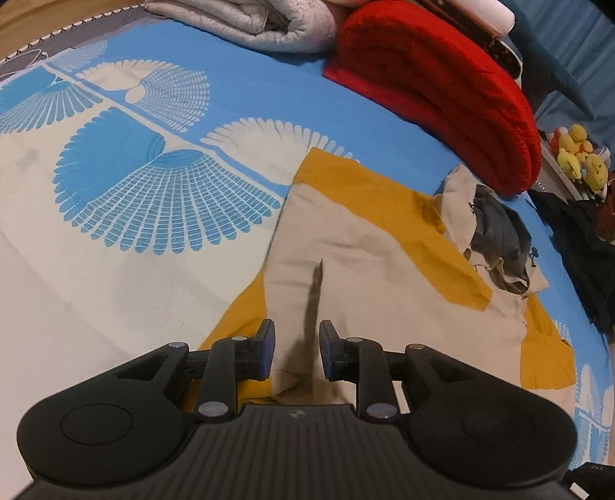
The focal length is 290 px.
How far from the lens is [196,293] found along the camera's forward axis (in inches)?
8.97

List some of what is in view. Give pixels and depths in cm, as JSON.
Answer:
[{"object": "folded red blanket", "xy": [441, 84], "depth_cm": 46.7}, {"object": "grey quilt", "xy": [261, 23], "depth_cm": 47.8}, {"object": "bedsheet", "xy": [146, 200], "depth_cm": 25.3}]

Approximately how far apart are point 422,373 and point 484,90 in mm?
615

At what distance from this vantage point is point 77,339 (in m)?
0.168

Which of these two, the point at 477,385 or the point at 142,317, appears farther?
the point at 142,317

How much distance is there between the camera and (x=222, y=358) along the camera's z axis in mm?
86

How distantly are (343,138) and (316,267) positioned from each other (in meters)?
0.281

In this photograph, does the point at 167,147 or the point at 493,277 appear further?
the point at 493,277

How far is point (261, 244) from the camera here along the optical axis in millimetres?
276

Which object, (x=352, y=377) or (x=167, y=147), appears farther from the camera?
(x=167, y=147)

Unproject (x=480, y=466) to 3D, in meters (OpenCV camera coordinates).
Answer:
(0.035, 0.041, 0.036)

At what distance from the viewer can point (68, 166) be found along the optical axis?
0.765 feet

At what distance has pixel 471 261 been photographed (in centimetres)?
36.6

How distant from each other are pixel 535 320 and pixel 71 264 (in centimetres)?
66.3

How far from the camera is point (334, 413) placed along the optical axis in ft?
0.195

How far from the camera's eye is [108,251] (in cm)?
21.4

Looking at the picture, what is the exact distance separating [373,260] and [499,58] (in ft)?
2.161

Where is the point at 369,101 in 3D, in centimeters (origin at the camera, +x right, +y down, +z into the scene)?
(15.4, -34.2, 55.8)
